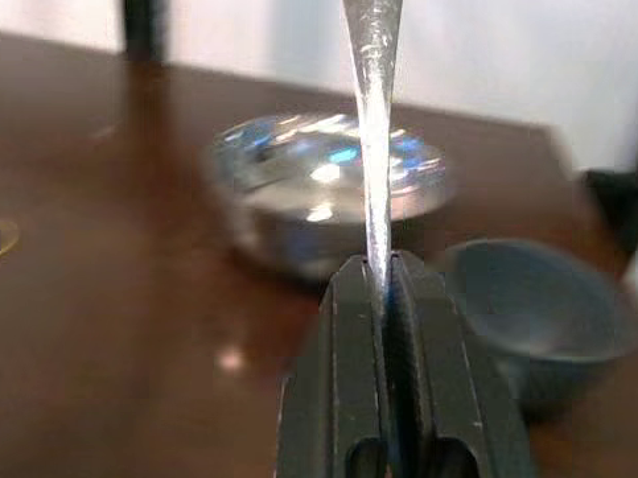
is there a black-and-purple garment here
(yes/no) No.
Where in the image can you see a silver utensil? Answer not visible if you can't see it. column 373, row 52
